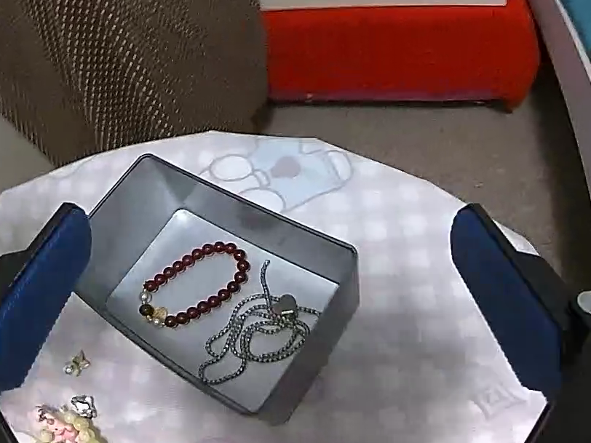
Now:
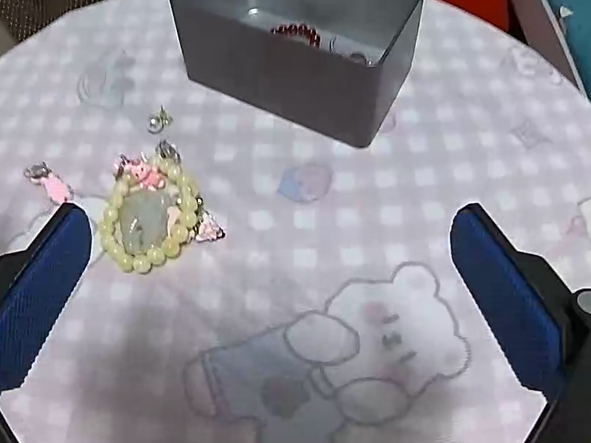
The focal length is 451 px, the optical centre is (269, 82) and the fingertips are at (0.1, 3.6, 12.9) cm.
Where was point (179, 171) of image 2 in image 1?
[90, 434]
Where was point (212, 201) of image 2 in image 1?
out of view
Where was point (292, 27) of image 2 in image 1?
[218, 245]
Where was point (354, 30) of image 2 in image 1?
[289, 250]
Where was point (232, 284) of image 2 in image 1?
out of view
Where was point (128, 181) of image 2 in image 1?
[48, 433]
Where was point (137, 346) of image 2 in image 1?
out of view
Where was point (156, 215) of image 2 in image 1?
out of view
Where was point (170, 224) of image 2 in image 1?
out of view
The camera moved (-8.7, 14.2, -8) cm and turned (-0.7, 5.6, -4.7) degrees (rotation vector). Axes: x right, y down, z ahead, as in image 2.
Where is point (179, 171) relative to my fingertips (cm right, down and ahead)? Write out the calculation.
Same point in image 1: (90, 434)
Lens distortion: too large to triangulate
Depth by eye ≈ 25.5 cm
Right of the camera ≈ -5.2 cm
Down from the camera ≈ 5.2 cm
Offset = (right, down, depth) - fingertips = (-5.2, 5.2, 25.5) - (0.1, 3.6, 12.9) = (-5.3, 1.6, 12.6) cm
Would the fingertips close on that exact spot? no
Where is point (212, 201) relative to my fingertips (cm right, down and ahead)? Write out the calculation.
Same point in image 1: out of view, so can't triangulate
Depth by eye ≈ 25.3 cm
Right of the camera ≈ -3.3 cm
Down from the camera ≈ 6.9 cm
Offset = (right, down, depth) - fingertips = (-3.3, 6.9, 25.3) - (0.1, 3.6, 12.9) = (-3.4, 3.3, 12.4) cm
Would the fingertips close on that exact spot? no
